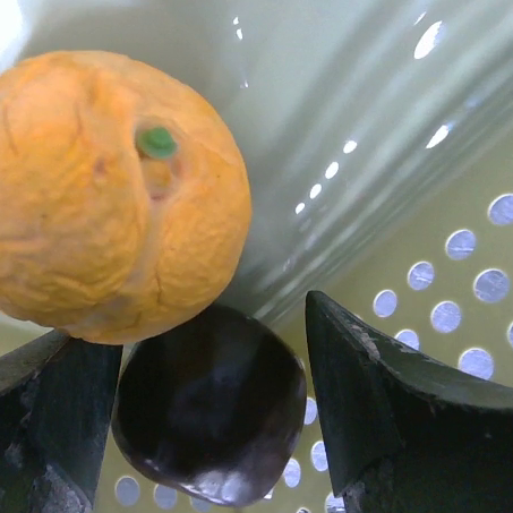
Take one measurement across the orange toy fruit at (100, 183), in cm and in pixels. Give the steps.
Actual size ≈ 5.4 cm
Edges: (56, 326), (138, 63)
Apparent size = sqrt((138 - 56)^2 + (326 - 63)^2) = 275 px
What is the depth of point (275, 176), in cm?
13.1
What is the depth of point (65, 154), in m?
0.07
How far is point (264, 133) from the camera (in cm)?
12.0
